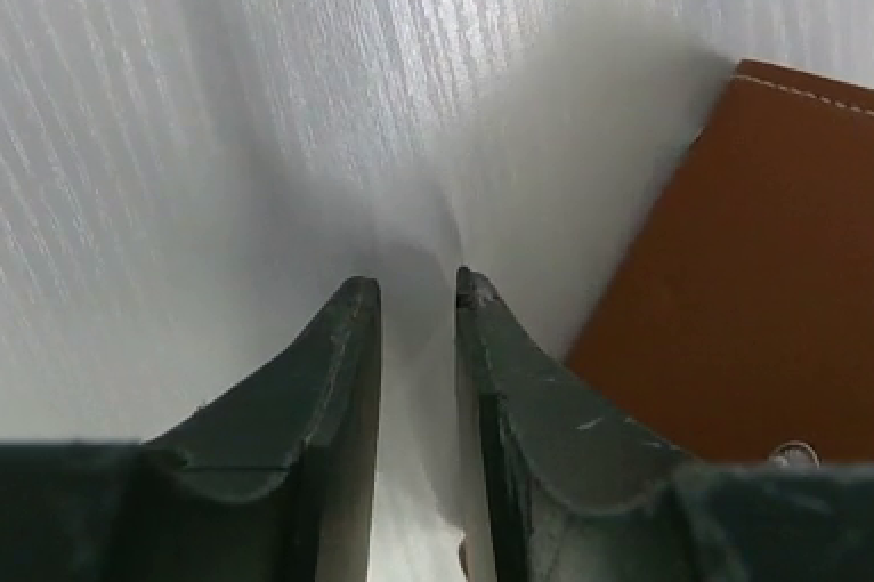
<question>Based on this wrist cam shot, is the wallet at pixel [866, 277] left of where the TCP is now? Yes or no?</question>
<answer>No.</answer>
